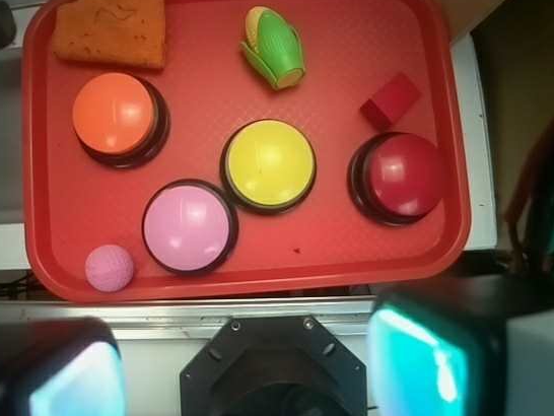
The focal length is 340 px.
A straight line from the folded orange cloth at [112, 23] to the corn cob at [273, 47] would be 0.15 meters long.
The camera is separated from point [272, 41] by 0.28 meters.
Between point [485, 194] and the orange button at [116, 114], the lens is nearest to the orange button at [116, 114].
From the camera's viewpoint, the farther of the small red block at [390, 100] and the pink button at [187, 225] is the small red block.
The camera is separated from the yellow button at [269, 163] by 0.28 meters.
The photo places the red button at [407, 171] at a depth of 0.29 meters.
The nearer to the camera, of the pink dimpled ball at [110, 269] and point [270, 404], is point [270, 404].
